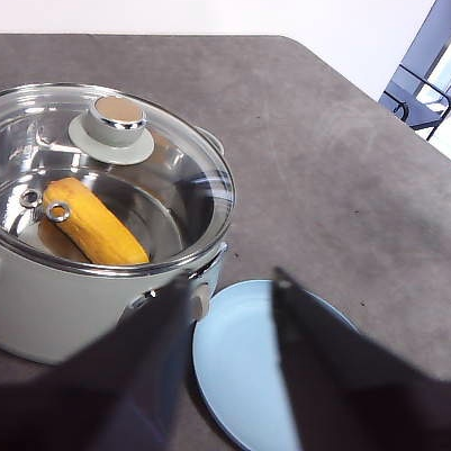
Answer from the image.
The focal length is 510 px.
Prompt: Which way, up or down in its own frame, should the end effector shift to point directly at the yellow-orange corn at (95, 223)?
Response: Shift down.

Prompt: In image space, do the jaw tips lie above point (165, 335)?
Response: Yep.

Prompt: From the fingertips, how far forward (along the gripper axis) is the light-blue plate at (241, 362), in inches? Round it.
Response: Looks like 11 in.

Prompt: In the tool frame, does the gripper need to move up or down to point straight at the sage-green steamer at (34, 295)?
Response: Move down.

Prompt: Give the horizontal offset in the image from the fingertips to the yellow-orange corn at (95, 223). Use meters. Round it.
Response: Approximately 0.12 m left.

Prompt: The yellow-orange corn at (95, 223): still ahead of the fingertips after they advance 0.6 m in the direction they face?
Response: nope

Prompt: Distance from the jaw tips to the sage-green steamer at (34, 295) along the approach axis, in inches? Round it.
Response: 8 in in the pointing direction.

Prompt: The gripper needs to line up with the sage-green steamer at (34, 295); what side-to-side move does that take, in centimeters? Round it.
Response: Should be 14 cm left.

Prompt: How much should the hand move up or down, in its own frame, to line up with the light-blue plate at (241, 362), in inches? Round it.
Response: It's 10 in down.

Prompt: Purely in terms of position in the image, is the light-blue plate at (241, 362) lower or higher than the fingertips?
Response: The light-blue plate at (241, 362) is lower in the image.

